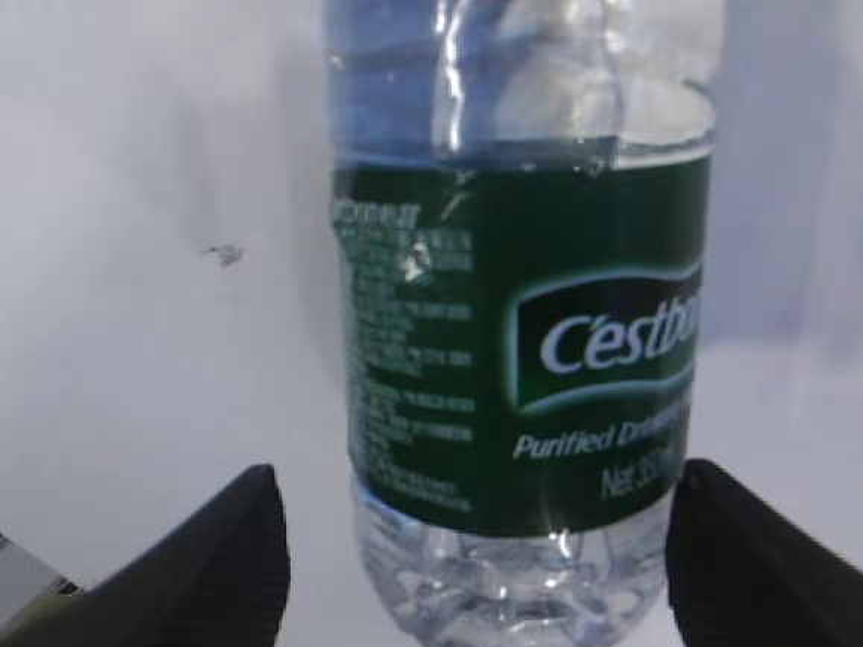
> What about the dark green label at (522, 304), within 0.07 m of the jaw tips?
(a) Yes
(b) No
a
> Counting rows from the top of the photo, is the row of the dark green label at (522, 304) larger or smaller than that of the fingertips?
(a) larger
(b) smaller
b
